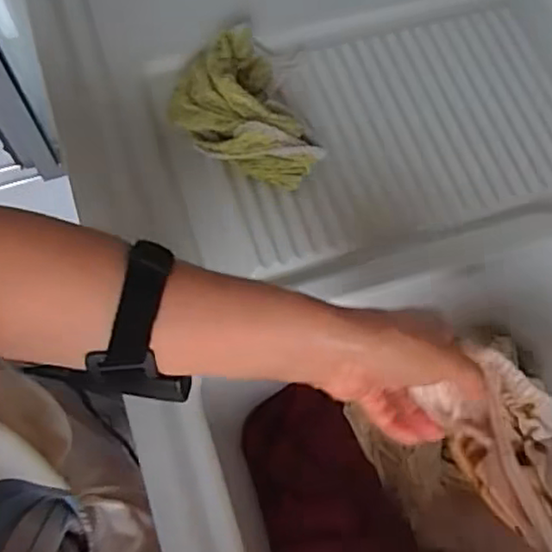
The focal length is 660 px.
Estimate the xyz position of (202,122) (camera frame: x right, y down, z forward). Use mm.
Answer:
(-59, -124, 530)

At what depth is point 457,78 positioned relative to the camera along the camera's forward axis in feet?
2.06

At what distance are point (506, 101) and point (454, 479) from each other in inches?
14.32

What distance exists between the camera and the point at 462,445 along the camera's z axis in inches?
16.78

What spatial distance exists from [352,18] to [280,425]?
394mm

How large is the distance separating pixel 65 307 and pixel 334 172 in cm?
30.4

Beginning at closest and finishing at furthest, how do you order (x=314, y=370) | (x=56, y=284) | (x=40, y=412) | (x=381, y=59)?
(x=56, y=284)
(x=314, y=370)
(x=40, y=412)
(x=381, y=59)

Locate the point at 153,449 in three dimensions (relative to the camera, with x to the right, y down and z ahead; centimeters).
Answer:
(-8.1, 11.5, 43.4)

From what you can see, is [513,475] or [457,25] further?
[457,25]

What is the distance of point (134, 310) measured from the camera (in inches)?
12.99

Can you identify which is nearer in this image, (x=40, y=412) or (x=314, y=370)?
(x=314, y=370)

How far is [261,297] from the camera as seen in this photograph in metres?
0.35

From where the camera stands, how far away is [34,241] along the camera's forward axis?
1.044 ft

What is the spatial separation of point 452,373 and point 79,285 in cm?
20.5

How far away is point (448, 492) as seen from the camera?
0.64m

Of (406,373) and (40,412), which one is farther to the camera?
(40,412)

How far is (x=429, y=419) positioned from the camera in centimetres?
44.5

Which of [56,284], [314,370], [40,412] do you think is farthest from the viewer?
[40,412]

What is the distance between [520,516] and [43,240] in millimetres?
303

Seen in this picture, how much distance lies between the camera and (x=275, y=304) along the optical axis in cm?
34.9

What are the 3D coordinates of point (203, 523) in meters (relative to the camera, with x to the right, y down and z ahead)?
(-0.047, 0.163, 0.432)

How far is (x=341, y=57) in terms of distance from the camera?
2.006 ft

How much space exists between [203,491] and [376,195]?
0.28 meters
